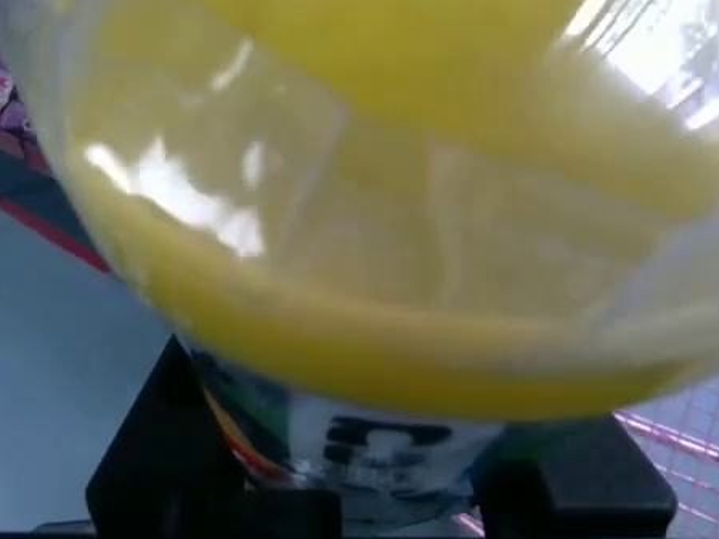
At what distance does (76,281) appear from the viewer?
51.97 inches

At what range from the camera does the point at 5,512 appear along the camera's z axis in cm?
112.0

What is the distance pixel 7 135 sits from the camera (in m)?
0.912

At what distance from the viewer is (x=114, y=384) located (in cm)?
121.7

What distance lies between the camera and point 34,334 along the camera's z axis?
1279 millimetres

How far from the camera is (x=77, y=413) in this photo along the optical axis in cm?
119.8

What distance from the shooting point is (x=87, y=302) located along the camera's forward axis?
4.257 ft
